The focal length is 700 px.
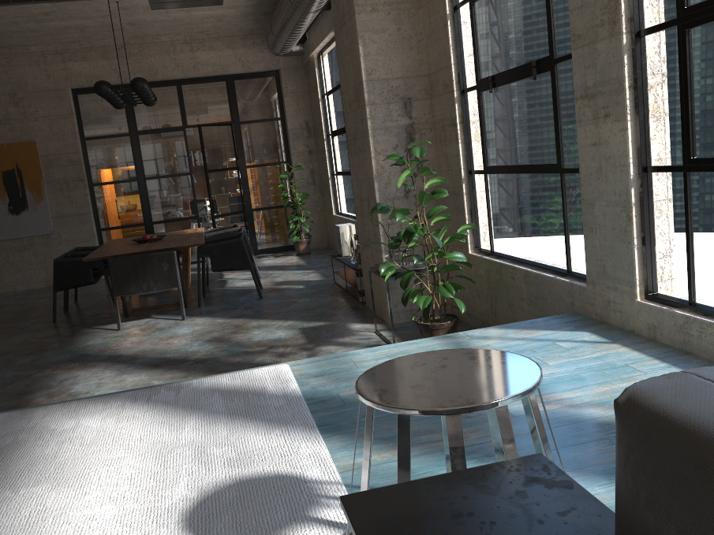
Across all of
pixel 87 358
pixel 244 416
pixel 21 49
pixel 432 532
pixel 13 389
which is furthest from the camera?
pixel 21 49

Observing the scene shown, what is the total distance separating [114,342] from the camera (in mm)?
6766

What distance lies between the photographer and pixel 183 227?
39.6 ft

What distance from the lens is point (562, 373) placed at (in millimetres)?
3039

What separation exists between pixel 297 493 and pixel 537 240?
2.88 metres

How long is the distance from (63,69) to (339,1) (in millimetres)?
6694

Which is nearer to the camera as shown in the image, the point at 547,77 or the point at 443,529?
the point at 443,529

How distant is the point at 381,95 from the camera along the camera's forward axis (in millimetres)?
5896

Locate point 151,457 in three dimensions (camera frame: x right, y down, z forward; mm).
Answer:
(-776, 716, 2632)

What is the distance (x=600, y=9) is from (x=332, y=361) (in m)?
2.19

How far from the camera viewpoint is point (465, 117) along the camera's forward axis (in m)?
5.45

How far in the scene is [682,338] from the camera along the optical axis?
3151 millimetres

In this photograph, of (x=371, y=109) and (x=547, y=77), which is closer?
(x=547, y=77)

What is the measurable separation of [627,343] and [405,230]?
187 centimetres

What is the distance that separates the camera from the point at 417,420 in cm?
270

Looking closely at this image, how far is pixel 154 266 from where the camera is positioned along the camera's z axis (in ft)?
24.2

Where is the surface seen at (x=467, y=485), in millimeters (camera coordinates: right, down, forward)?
(208, 411, 1314)

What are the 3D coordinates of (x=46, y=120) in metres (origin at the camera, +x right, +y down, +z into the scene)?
(-4.94, -2.34, 11.17)

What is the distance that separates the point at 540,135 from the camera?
14.2ft

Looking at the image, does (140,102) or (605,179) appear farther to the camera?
(140,102)

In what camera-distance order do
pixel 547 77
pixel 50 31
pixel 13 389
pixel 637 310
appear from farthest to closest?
pixel 50 31
pixel 13 389
pixel 547 77
pixel 637 310

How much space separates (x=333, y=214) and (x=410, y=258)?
6.10m

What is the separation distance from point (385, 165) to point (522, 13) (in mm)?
1963
